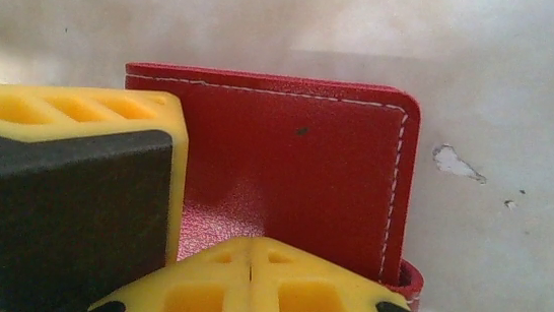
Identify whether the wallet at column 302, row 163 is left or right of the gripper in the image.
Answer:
right
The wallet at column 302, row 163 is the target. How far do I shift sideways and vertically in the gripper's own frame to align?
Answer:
right: 0.5 inches, up: 0.8 inches
